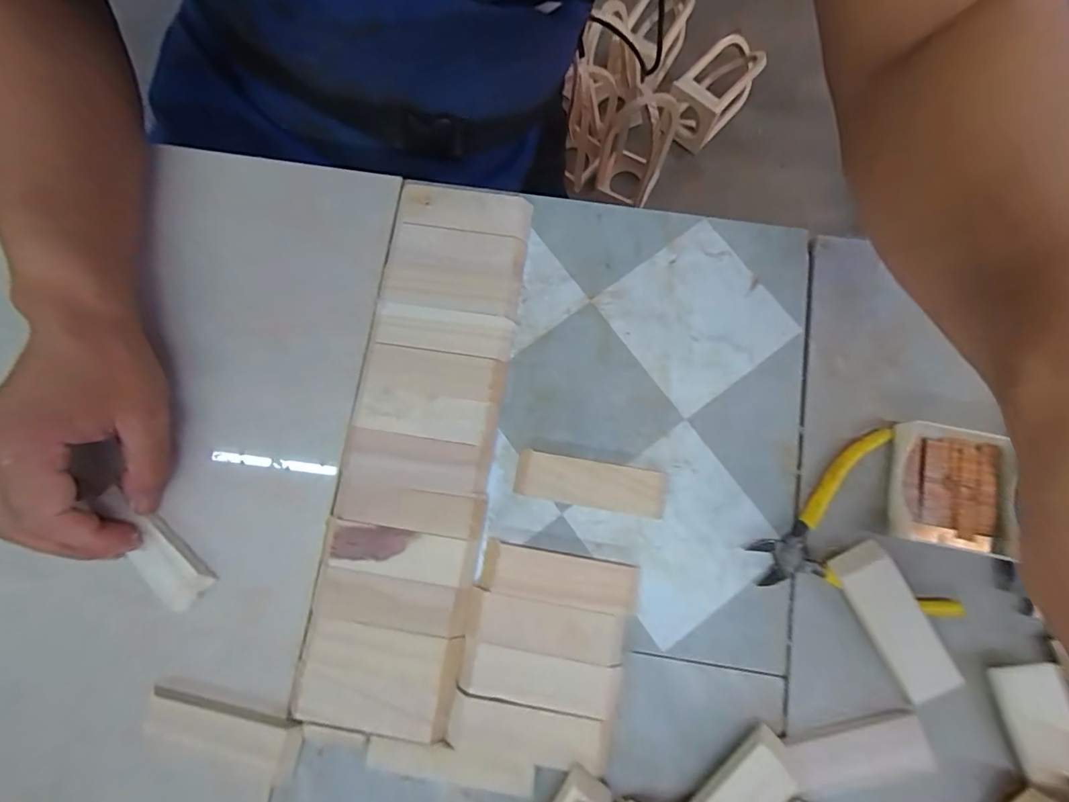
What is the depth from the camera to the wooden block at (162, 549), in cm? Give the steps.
Opposite edges: (102, 494), (198, 599)
Real size across the view ≈ 9.0 cm
Size in pixels = √((198 - 102)² + (599 - 494)²) = 142 px
Focal length ≈ 450 px
Distance = focal length · real size / size in pixels = 450 · 9.0 / 142 = 28.5 cm
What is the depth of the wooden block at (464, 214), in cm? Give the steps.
Opposite edges: (399, 201), (530, 218)
Real size across the view ≈ 9.5 cm
Size in pixels = √((530 - 399)² + (218 - 201)²) = 132 px
Distance = focal length · real size / size in pixels = 450 · 9.5 / 132 = 32.4 cm
